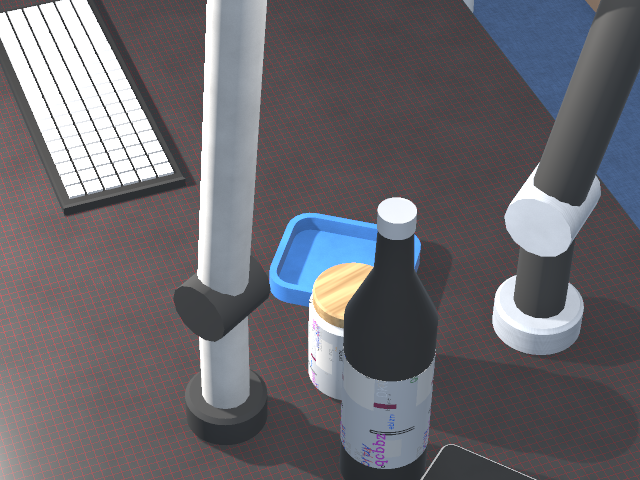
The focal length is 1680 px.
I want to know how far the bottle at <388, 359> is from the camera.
around 1.33 m
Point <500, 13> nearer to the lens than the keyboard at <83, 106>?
no
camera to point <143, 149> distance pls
around 1.77 m
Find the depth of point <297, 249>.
around 1.68 m
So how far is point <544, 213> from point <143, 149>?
around 0.49 m
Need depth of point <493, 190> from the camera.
around 1.75 m
